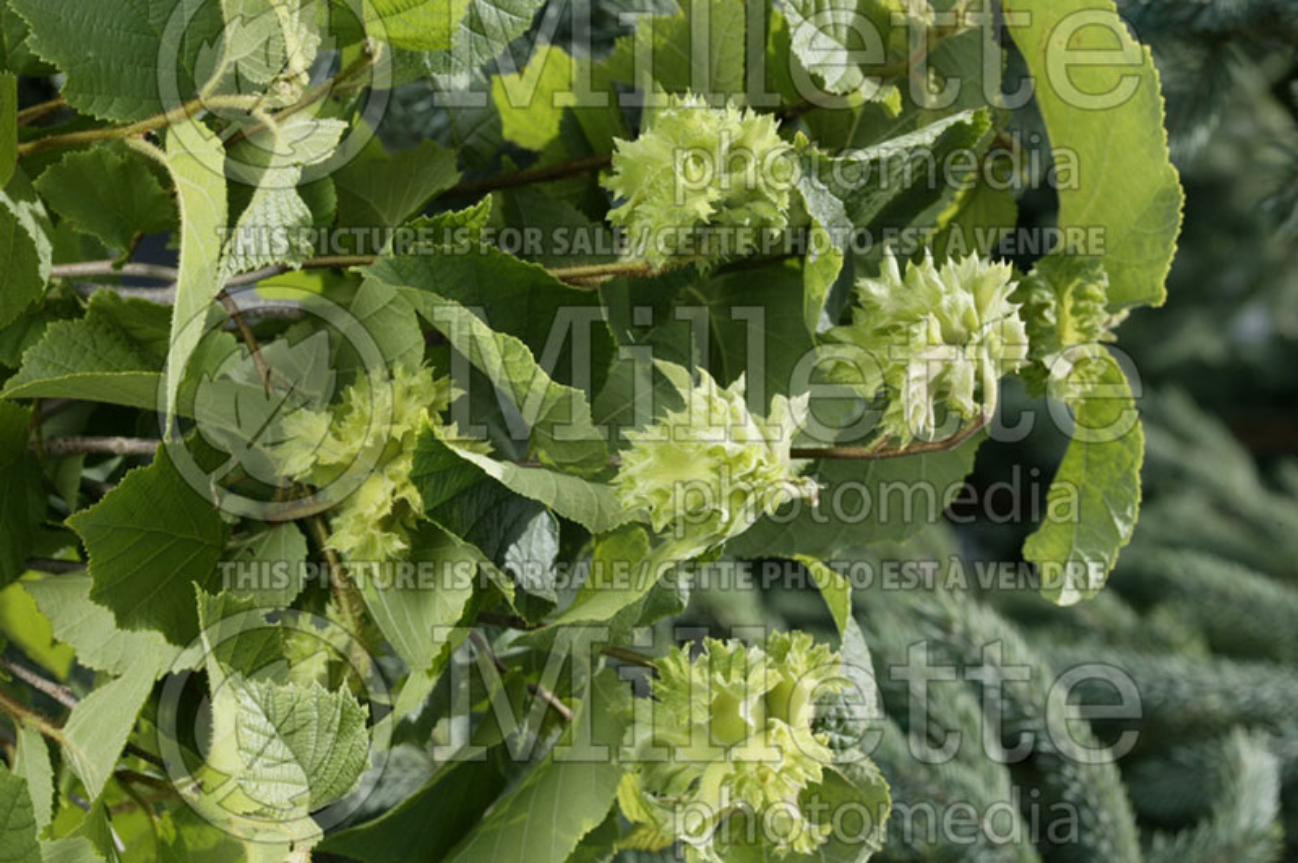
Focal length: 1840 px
Prompt: Width of the young green nut located at (713, 461) please.
Response: 3.7 cm

Prompt: Straight-line distance, the young green nut located at (713, 461) to the stem located at (133, 127)?
Response: 15.7 cm

Prompt: What's the camera's distance to the green leaf underside located at (193, 240)?
Response: 39.4 cm

